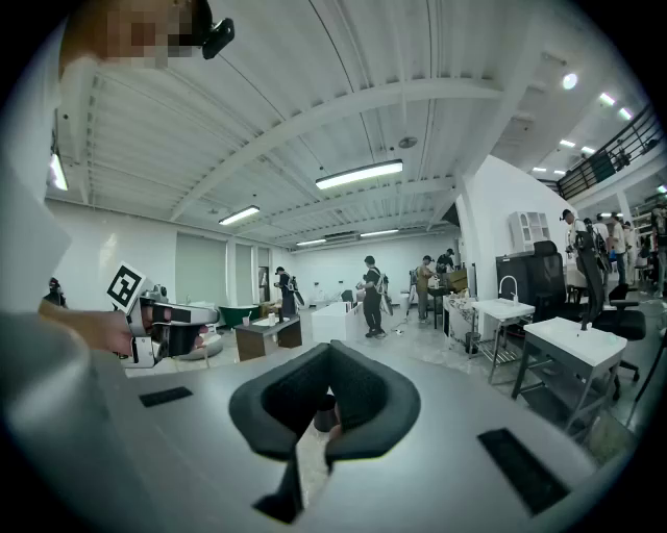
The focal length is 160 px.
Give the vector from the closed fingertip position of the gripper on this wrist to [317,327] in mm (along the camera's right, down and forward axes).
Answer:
(-257, 1198, 2853)

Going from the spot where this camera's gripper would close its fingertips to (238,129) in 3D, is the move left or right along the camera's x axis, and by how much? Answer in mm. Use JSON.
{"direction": "left", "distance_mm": 1019}

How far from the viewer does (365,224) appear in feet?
15.20

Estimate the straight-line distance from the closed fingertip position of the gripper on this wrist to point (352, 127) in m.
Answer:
2.10

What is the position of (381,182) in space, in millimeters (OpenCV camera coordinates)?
(955, -1521, 2658)

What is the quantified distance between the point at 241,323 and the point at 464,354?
4680mm

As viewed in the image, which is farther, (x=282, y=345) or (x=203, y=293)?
(x=203, y=293)

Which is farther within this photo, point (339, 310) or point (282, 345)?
point (339, 310)

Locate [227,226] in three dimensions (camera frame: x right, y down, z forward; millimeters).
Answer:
(-3004, -1101, 4039)

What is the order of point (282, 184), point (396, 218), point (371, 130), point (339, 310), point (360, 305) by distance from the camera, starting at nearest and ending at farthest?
point (371, 130), point (282, 184), point (339, 310), point (360, 305), point (396, 218)

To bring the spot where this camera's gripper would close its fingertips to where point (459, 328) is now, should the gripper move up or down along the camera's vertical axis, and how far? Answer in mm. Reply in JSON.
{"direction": "down", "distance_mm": 927}

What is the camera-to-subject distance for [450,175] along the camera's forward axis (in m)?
2.24

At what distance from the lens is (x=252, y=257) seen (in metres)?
5.20

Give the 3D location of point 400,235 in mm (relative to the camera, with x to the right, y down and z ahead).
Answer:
(2344, -951, 4958)

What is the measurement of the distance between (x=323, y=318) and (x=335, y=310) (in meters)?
0.43

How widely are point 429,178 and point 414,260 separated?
3.18 metres

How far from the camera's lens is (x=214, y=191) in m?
2.26

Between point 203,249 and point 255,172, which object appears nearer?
point 255,172

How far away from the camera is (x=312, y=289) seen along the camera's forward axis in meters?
5.66

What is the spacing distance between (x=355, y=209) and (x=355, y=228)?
0.95 metres

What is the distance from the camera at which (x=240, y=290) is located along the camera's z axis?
15.163 ft

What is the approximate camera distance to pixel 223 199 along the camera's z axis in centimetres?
261.7

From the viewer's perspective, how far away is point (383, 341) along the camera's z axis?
8.739ft

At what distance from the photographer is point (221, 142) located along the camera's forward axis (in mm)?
1339

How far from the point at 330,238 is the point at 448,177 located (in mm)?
3723

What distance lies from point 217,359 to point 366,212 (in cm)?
461.4

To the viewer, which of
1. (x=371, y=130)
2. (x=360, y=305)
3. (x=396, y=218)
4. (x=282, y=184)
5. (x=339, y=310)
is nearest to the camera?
(x=371, y=130)
